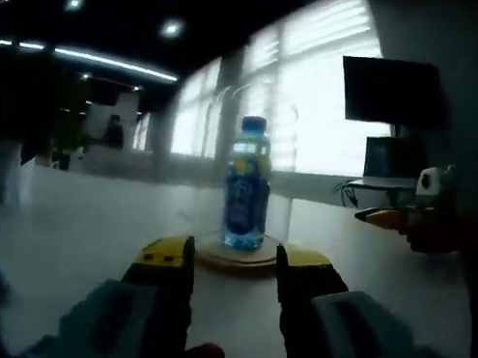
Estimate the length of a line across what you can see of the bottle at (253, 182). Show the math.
Actual span ≈ 6.6 cm
Edge pixels: (226, 181), (269, 184)
Apparent span = √((269 - 226)² + (184 - 181)²) = 43 px
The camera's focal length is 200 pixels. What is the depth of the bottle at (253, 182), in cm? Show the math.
Depth = focal length · actual span / apparent span = 200 · 6.6 / 43 = 30.7 cm
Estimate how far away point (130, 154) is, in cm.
100.4
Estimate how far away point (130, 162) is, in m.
0.995
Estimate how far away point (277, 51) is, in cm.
217.3
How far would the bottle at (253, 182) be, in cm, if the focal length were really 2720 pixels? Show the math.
Depth = focal length · actual span / apparent span = 2720 · 6.6 / 43 = 417.5 cm
